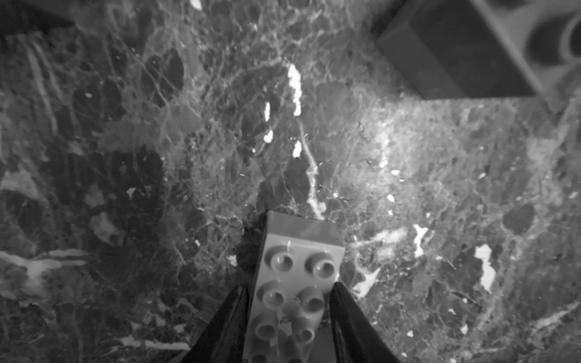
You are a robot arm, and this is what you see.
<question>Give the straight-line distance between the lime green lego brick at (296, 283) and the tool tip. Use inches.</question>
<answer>~0.6 in.</answer>
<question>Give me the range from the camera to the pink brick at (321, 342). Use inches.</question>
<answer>~4.4 in.</answer>
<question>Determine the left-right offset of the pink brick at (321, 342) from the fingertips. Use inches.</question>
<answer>Right by 0.8 in.</answer>
